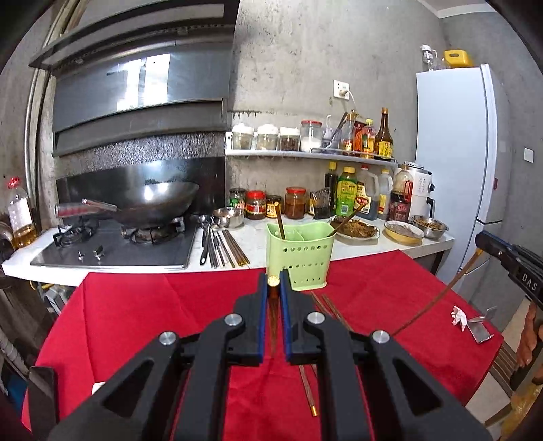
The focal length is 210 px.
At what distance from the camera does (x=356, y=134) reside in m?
0.83

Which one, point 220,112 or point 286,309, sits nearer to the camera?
point 286,309

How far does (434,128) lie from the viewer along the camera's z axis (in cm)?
80.8

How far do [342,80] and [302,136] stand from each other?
407 millimetres

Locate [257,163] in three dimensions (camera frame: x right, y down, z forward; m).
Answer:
(-0.058, -0.283, 0.870)

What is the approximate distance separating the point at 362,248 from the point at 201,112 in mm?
790

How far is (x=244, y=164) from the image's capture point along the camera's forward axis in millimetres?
862

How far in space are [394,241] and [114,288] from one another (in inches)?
36.99

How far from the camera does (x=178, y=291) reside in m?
0.42

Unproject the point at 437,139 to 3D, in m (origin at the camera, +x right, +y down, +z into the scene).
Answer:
(0.925, -0.497, 0.805)

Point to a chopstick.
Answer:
[272, 307]

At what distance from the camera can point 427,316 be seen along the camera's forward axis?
34.6cm

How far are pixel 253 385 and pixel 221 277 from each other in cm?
28.5

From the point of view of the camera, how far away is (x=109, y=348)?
24.3cm

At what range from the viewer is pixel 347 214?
3.164ft

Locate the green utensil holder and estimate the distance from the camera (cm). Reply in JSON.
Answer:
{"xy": [300, 256], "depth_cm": 42.5}

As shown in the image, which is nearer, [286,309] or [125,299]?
[286,309]

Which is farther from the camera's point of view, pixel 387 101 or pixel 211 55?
pixel 387 101

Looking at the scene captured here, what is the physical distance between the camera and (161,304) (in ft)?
1.24
